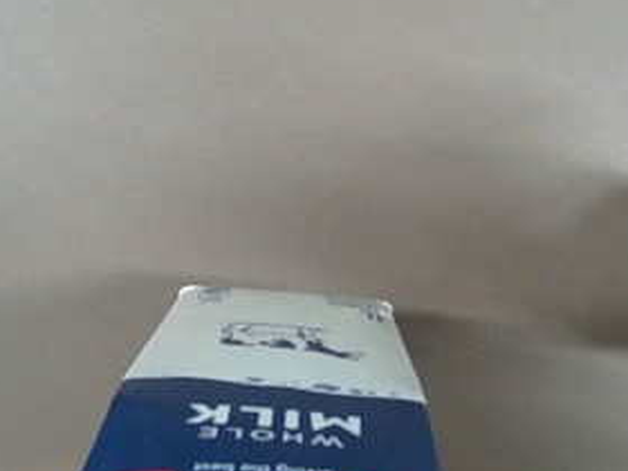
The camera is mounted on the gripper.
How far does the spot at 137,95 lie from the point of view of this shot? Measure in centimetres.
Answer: 40.6 cm
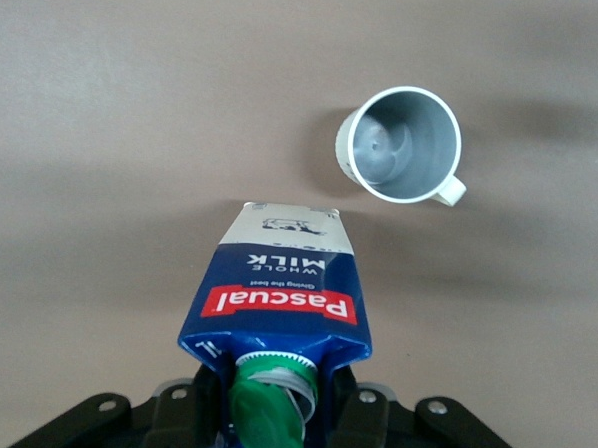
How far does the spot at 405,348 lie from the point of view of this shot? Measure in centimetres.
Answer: 41.6 cm
